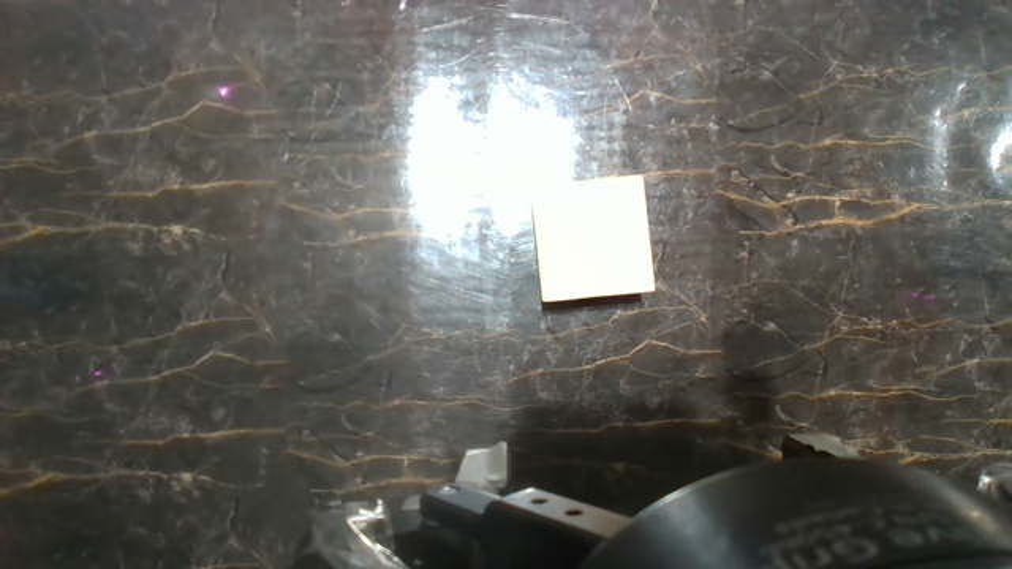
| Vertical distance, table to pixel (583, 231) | 5.5 cm |
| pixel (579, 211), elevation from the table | 5.5 cm |
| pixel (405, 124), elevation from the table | 0.0 cm |
